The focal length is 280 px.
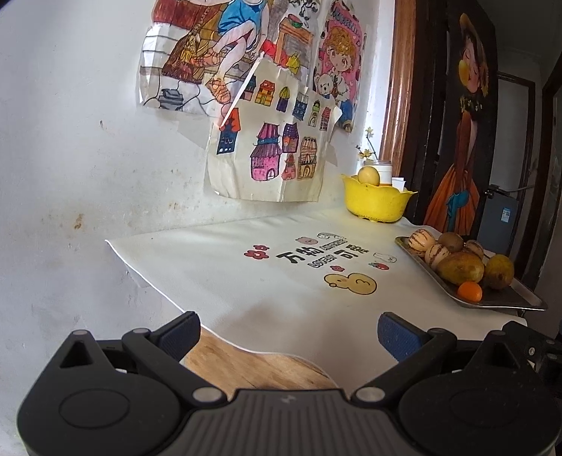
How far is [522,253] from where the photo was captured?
177.2 centimetres

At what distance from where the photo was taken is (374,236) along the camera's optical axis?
55.7 centimetres

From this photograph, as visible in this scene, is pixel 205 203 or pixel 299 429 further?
pixel 205 203

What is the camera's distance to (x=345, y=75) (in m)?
0.665

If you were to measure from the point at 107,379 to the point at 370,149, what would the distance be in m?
0.868

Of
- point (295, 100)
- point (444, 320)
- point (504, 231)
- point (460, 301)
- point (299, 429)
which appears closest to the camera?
point (299, 429)

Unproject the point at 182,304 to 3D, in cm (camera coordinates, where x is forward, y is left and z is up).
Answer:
(21.7, 8.3, -6.3)

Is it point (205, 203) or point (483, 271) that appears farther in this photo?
point (205, 203)

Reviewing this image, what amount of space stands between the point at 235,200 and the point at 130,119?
23.9cm

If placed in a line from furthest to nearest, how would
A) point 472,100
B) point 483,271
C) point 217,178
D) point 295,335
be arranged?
point 472,100 → point 217,178 → point 483,271 → point 295,335

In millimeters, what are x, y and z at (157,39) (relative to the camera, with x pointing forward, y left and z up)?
(274, 161, 248)

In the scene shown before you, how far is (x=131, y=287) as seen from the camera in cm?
35.5

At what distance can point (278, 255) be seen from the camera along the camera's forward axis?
1.201 feet

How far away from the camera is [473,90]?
1.027 meters

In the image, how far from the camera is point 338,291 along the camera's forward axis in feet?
0.944

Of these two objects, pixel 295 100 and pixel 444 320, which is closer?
pixel 444 320

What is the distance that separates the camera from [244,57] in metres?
0.402

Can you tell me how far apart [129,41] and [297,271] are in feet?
1.194

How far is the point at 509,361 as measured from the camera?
6.0cm

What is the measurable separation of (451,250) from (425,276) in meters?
0.130

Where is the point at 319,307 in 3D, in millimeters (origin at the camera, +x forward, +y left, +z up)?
(249, -35, -73)

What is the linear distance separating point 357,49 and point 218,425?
872 millimetres

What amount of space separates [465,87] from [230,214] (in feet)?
4.159
